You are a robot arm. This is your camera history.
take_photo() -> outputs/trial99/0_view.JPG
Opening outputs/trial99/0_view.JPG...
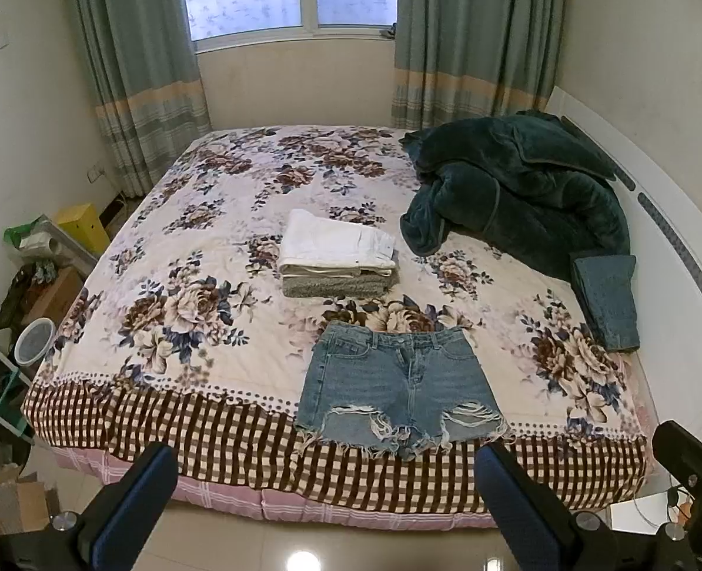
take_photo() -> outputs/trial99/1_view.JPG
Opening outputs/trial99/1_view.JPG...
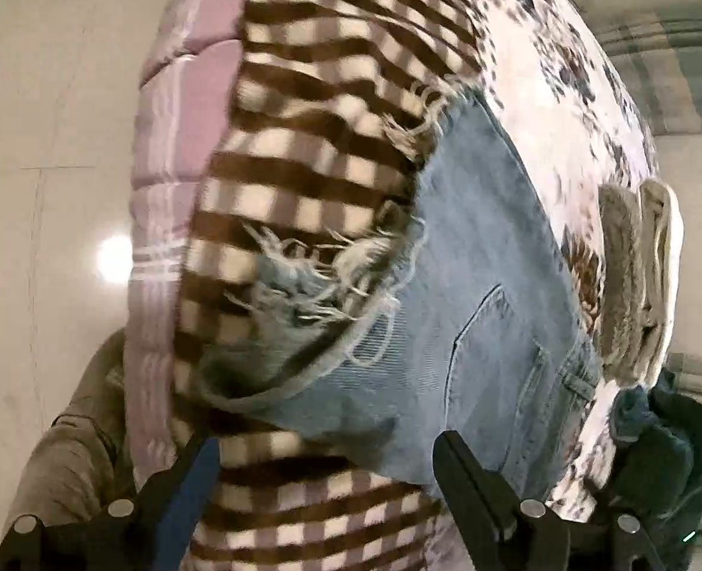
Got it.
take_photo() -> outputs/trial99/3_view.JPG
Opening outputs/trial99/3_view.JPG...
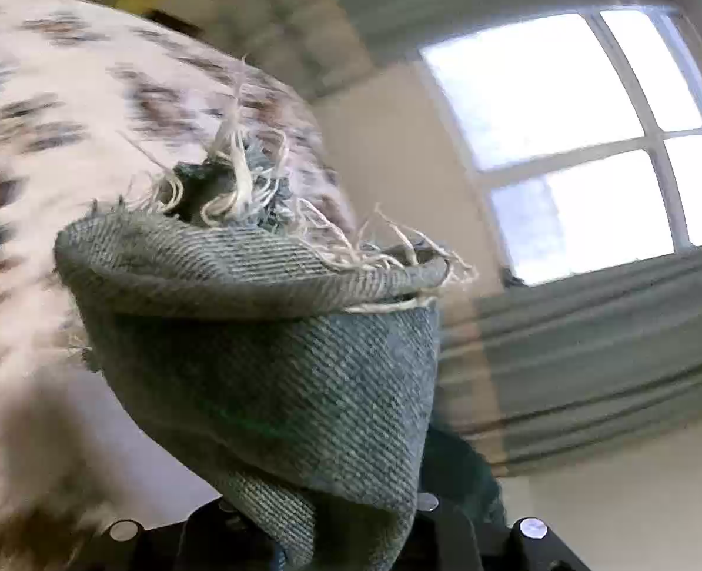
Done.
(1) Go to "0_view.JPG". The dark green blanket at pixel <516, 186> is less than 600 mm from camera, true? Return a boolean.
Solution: false
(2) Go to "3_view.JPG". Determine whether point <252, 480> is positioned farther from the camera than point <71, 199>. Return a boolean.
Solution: false
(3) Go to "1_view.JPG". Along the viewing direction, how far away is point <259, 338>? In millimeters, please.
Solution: 119
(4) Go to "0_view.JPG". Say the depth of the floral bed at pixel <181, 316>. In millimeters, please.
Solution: 909
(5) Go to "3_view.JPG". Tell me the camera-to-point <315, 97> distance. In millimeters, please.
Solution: 1568
